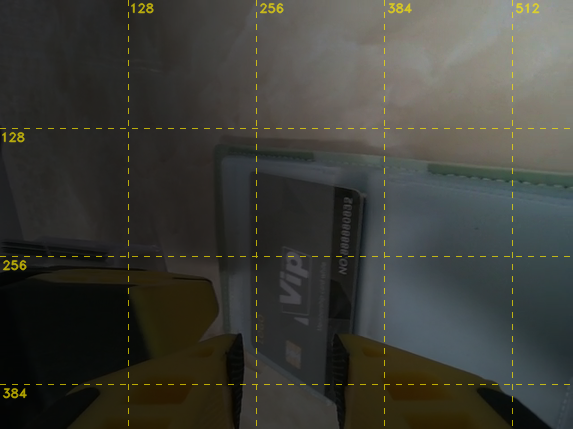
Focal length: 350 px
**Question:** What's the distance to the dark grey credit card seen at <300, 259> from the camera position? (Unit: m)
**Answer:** 0.135

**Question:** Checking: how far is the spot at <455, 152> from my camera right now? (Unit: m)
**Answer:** 0.100

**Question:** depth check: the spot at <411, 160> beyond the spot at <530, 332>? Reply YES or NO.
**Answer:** YES.

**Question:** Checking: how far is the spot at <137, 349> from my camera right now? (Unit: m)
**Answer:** 0.114

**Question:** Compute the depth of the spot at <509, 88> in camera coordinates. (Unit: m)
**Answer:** 0.088

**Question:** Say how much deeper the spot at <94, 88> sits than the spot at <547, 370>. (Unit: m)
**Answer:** 0.174

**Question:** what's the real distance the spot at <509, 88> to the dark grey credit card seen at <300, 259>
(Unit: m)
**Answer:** 0.085

